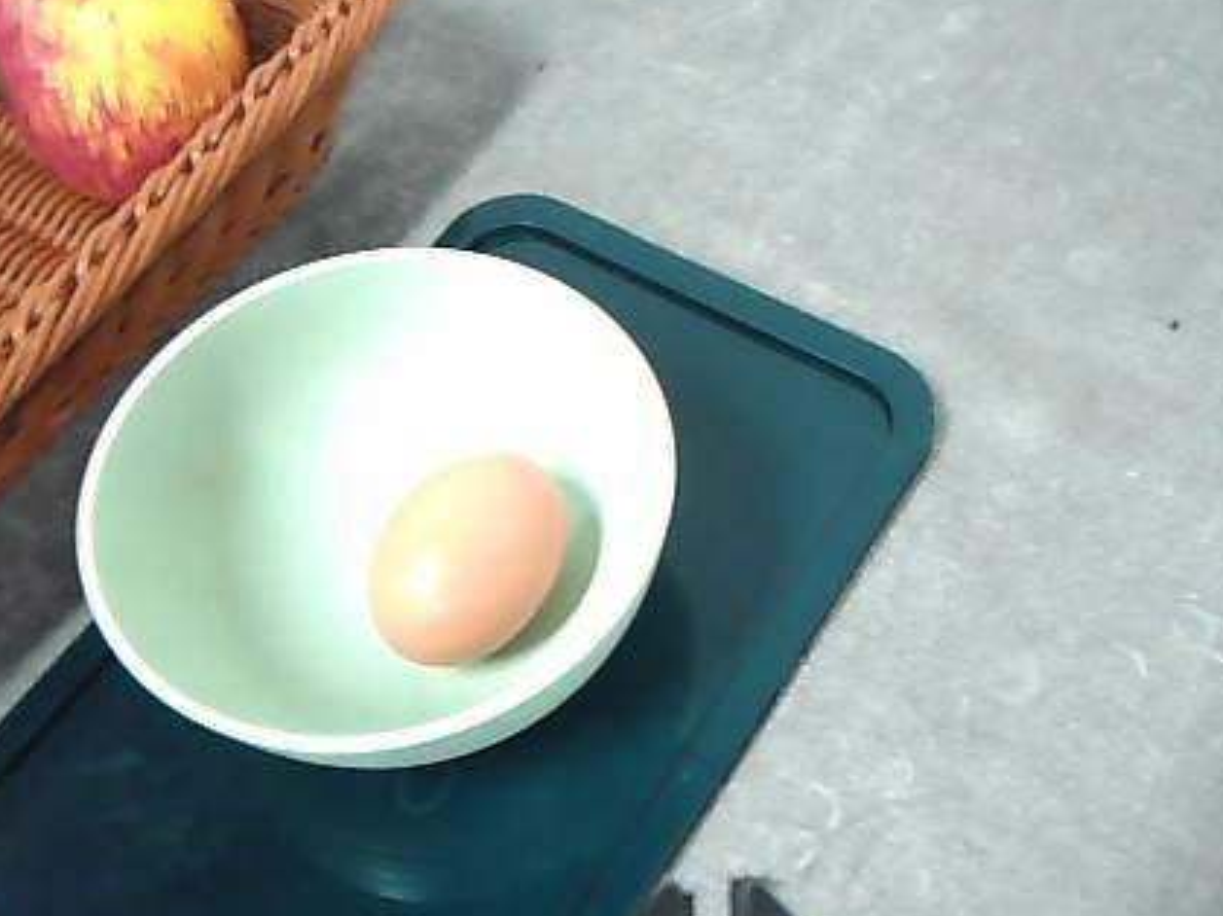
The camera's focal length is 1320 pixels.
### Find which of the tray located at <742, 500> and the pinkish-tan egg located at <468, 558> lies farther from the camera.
The tray is farther.

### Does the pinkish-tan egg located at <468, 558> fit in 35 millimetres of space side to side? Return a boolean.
false

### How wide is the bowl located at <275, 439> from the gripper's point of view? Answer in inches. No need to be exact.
Best guess: 5 inches.

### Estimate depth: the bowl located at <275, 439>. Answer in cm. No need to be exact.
Approximately 34 centimetres.

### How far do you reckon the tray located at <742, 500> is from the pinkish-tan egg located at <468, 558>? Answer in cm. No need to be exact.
Best guess: 9 centimetres.

